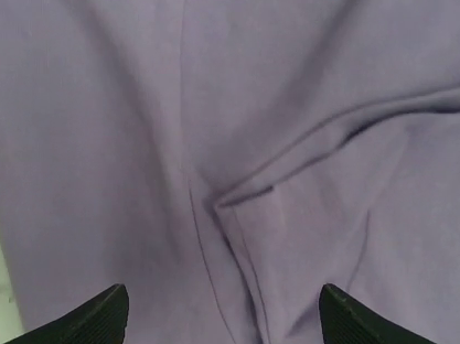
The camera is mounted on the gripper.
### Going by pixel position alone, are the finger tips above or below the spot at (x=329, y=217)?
below

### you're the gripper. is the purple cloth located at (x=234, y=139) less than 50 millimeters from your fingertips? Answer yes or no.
no

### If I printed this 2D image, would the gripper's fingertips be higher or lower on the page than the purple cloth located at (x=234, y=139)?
lower

